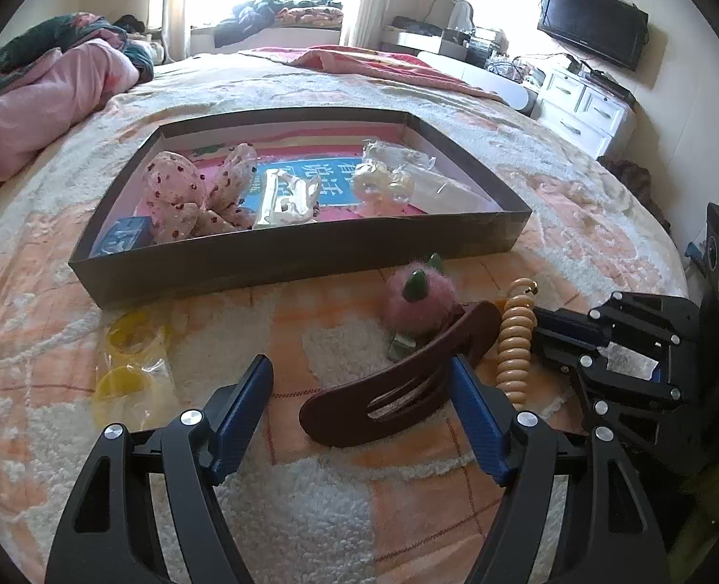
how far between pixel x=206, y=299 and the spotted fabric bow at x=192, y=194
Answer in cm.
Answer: approximately 7.2 centimeters
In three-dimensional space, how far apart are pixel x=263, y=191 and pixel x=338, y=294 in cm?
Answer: approximately 7.9 centimeters
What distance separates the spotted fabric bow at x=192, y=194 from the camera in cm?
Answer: approximately 15.8 centimeters
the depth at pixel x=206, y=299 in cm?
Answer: approximately 14.3 centimeters
